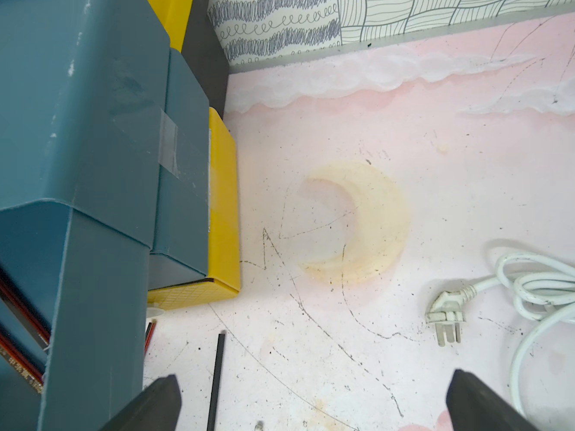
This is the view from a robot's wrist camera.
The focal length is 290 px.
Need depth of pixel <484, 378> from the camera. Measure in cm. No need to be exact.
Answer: 25 cm.
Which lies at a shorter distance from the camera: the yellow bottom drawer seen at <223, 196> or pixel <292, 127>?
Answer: The yellow bottom drawer seen at <223, 196>.
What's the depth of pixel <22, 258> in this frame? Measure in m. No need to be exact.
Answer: 0.23 m.
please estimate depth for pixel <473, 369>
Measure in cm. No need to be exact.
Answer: 25 cm.
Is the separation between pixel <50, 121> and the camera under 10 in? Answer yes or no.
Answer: Yes.
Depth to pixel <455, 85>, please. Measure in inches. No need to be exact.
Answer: 15 in.
